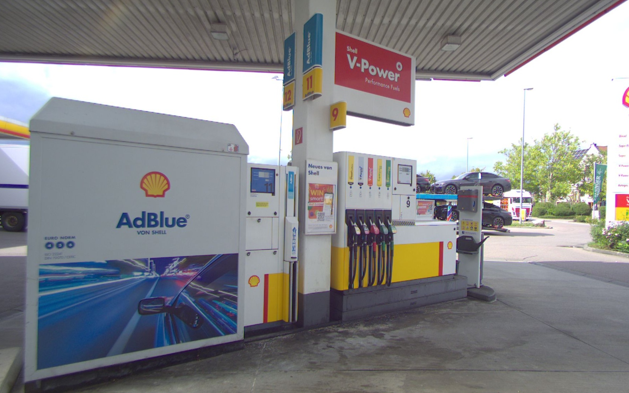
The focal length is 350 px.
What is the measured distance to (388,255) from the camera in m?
4.72

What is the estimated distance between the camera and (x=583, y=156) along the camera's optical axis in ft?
200

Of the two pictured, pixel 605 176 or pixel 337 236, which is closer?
pixel 337 236

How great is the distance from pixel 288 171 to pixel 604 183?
17.0 meters

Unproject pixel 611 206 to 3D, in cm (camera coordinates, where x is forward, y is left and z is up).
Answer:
(1463, -1277, -40)

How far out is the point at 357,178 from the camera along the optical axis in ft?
15.0

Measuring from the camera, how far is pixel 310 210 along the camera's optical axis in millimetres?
4212

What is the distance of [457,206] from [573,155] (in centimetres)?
7125

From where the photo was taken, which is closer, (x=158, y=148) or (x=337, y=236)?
(x=158, y=148)

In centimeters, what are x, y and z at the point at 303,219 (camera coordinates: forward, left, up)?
(415, 12, -26)

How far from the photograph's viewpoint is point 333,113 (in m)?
4.32

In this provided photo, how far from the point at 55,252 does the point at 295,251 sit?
239 centimetres

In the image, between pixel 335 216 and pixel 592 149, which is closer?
pixel 335 216

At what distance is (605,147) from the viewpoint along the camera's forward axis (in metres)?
15.0

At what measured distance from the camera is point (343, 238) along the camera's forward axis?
4.44 metres

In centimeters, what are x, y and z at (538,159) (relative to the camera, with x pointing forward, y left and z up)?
(6061, -3968, 631)

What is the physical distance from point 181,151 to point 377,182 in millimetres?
2541

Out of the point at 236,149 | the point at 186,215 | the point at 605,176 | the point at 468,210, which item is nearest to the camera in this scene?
the point at 186,215

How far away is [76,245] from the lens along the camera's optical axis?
2863mm

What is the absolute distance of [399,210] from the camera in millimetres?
4957

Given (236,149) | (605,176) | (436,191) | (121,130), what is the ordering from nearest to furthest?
(121,130)
(236,149)
(605,176)
(436,191)

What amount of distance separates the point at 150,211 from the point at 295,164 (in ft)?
5.94

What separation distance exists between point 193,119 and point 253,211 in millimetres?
1089
